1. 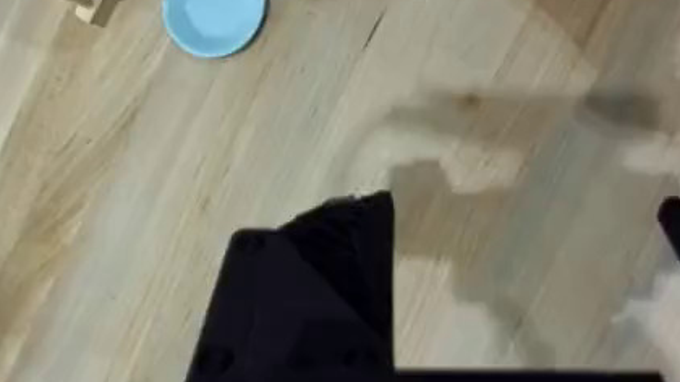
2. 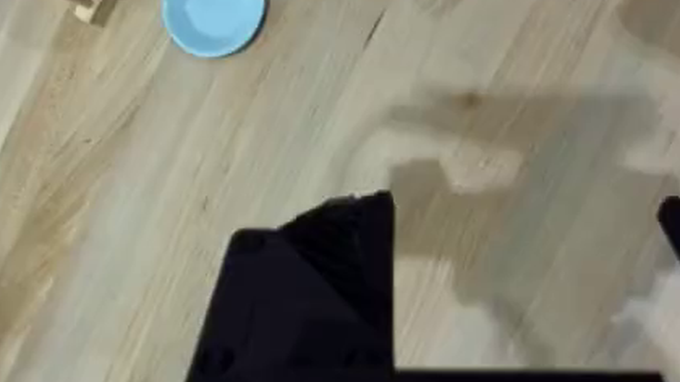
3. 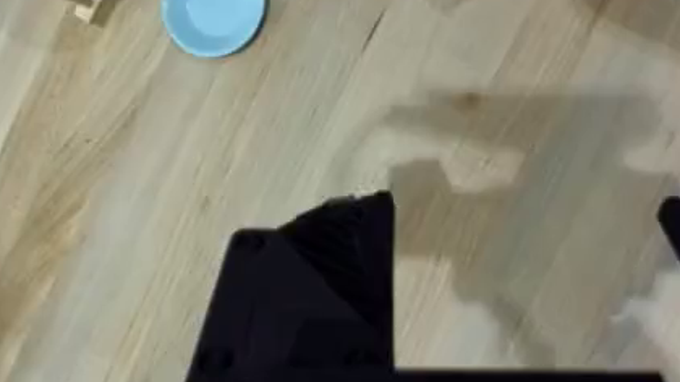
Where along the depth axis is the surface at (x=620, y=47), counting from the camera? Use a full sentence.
The surface at (x=620, y=47) sits 369 millimeters from the camera.
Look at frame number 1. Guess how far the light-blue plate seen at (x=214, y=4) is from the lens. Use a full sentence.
From the lens, the light-blue plate seen at (x=214, y=4) is about 437 millimeters away.
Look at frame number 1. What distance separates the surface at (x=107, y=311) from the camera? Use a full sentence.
The estimated depth of the surface at (x=107, y=311) from the camera is 466 millimeters.
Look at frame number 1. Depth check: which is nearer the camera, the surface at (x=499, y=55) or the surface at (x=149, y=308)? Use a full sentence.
The nearer to the camera, of the surface at (x=499, y=55) and the surface at (x=149, y=308), is the surface at (x=499, y=55).
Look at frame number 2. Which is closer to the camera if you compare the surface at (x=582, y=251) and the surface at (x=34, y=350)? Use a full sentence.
In the comparison between the surface at (x=582, y=251) and the surface at (x=34, y=350), the closer to the camera is the surface at (x=582, y=251).
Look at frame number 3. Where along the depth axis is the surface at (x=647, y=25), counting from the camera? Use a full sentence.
Relative to the camera, the surface at (x=647, y=25) sits at a depth of 365 millimeters.
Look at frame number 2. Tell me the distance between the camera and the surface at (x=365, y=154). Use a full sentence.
The camera is separated from the surface at (x=365, y=154) by 414 millimeters.
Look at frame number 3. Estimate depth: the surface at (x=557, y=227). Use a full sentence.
Looking through the camera, the surface at (x=557, y=227) is about 381 millimeters away.
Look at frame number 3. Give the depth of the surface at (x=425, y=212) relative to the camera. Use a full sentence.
In camera coordinates, the surface at (x=425, y=212) has a depth of 403 millimeters.
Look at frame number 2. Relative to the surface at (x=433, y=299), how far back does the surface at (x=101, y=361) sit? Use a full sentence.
From the camera, the surface at (x=101, y=361) is more distant than the surface at (x=433, y=299) by 65 millimeters.
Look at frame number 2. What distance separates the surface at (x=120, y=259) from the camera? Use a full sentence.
The estimated depth of the surface at (x=120, y=259) from the camera is 462 millimeters.
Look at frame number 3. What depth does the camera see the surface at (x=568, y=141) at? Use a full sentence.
Seen from the camera, the surface at (x=568, y=141) lies at a depth of 378 millimeters.
